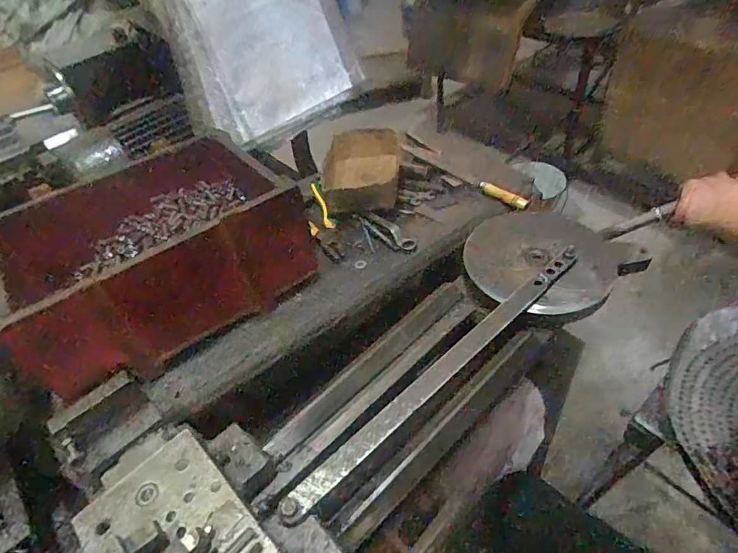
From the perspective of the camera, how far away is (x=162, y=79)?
72.1 cm

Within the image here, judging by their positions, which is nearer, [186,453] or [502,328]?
[186,453]

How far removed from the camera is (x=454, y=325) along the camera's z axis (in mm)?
595

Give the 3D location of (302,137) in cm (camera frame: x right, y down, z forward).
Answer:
(-12.4, -26.2, 87.6)

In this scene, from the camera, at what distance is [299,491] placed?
43.2 cm

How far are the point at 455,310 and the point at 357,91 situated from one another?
518 millimetres

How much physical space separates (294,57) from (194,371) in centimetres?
53.9

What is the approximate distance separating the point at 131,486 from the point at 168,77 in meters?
0.584

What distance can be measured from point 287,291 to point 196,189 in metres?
0.229

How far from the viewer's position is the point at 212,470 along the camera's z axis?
41.2 centimetres

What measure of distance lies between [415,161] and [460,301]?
34.0 cm

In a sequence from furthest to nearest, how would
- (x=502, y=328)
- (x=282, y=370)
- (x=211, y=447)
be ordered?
(x=282, y=370), (x=502, y=328), (x=211, y=447)

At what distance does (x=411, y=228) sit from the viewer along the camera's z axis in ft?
2.418

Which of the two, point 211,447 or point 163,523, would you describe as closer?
point 163,523

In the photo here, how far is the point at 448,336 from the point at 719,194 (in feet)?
1.435

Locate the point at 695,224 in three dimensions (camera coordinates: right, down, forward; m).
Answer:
(0.464, -0.074, 0.662)

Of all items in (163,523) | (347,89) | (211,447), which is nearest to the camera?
(163,523)

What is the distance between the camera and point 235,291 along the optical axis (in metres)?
0.648

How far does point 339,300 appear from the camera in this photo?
26.37 inches

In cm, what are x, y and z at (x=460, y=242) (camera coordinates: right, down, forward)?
(13.8, -5.2, 70.8)

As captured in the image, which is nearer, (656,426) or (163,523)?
(163,523)

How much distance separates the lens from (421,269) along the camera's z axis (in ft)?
2.269

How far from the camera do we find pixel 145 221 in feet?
2.282
